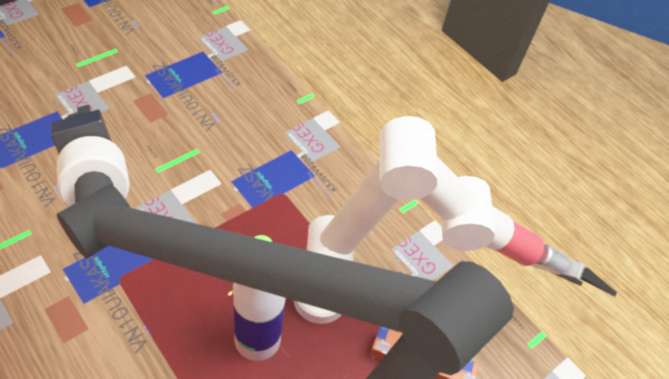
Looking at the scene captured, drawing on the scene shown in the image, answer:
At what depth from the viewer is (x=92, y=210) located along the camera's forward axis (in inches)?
24.77

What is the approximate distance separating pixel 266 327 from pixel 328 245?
153 mm

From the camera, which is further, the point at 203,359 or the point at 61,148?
the point at 203,359

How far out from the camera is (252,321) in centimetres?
94.8

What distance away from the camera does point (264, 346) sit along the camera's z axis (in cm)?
102.4

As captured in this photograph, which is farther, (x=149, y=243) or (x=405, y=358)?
(x=149, y=243)

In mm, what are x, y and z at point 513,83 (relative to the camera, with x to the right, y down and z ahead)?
(703, -417, 2577)

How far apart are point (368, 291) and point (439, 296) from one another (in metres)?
0.056

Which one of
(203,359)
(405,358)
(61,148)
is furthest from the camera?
(203,359)

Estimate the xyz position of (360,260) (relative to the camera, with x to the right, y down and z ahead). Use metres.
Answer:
(0.047, 0.130, 1.203)

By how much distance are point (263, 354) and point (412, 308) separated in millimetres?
674

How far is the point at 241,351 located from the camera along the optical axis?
1063 millimetres

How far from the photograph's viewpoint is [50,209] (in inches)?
47.00

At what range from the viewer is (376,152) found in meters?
2.291

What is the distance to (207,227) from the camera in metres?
0.566

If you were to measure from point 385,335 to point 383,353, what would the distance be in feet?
0.097

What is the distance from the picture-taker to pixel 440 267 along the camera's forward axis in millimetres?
1213

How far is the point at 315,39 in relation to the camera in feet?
8.534

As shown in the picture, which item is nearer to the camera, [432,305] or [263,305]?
[432,305]

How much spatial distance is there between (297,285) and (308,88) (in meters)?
1.999

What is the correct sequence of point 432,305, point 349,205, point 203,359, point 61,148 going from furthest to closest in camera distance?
point 203,359, point 349,205, point 61,148, point 432,305

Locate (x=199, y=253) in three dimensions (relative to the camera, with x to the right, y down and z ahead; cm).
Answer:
(-11.3, 5.4, 54.8)

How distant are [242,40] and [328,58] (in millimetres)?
1062
